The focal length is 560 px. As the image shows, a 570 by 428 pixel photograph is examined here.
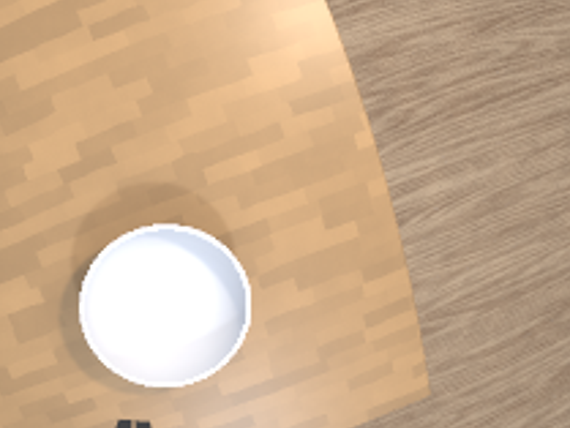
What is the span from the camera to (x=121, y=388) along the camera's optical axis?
393mm

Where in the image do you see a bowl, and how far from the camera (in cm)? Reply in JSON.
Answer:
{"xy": [165, 306], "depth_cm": 38.7}

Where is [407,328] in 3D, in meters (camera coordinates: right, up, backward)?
(0.101, -0.088, -0.441)

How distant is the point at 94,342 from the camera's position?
351mm

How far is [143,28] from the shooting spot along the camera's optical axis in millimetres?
357

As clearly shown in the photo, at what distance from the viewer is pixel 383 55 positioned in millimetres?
1107

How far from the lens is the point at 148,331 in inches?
15.23

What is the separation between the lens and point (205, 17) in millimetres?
366

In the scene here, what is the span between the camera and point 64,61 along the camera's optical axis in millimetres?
347

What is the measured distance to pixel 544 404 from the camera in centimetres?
137.6
